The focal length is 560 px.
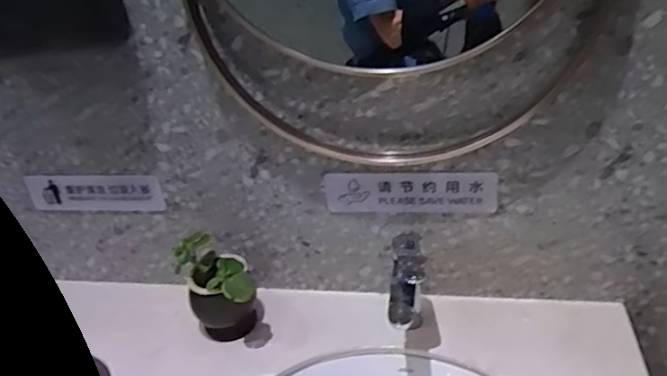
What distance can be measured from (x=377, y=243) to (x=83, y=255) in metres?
0.616

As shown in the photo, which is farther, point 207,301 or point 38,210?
point 38,210

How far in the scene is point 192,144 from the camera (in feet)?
3.182

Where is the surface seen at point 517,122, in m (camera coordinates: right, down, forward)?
(0.269, -0.095, 0.818)

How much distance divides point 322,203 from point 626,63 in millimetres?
522

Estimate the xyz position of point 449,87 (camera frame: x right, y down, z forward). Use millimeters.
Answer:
(175, -152, 847)

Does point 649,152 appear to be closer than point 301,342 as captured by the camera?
Yes

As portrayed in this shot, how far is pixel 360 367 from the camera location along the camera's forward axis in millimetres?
985

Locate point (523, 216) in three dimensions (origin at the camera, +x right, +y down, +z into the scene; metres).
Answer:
(0.319, 0.048, 0.939)

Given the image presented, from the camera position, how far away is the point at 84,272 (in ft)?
3.862

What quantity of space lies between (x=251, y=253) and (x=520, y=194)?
0.511 meters

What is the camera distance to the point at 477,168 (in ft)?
2.976

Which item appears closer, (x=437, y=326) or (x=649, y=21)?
(x=649, y=21)

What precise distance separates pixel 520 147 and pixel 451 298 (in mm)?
328

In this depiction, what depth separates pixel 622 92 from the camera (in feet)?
2.640

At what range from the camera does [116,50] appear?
0.902m

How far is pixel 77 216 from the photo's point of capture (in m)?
1.115

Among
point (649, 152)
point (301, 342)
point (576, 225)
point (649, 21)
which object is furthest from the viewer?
point (301, 342)

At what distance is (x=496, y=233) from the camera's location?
965mm

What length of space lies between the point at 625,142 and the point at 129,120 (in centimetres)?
81.2

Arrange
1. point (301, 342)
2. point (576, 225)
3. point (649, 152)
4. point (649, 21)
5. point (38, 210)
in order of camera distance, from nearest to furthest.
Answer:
point (649, 21) → point (649, 152) → point (576, 225) → point (301, 342) → point (38, 210)

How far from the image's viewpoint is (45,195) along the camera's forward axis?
1099 millimetres

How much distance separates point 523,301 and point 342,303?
1.098 ft
